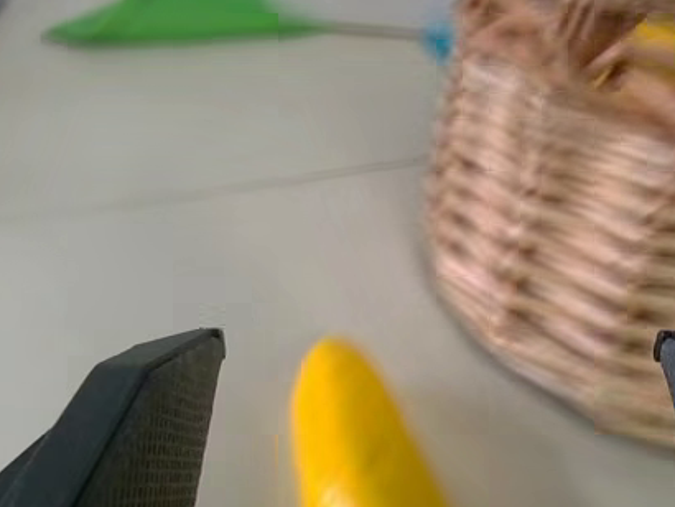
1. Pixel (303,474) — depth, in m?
0.15 meters
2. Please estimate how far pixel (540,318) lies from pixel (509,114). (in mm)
58 millimeters
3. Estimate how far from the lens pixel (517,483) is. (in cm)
17 centimeters
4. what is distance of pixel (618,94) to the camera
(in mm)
147 millimeters
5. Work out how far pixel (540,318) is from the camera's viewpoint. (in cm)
18 centimeters
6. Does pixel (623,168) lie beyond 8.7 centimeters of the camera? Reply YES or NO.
YES
